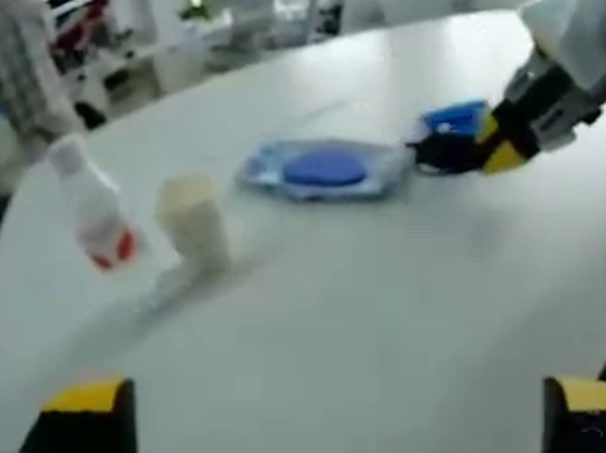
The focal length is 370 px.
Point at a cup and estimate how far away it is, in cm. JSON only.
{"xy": [188, 213], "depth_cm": 30.1}
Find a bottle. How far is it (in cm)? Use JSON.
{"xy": [111, 243], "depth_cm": 26.8}
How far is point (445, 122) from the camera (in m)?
0.468
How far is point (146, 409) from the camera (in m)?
0.236
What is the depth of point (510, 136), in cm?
28.7
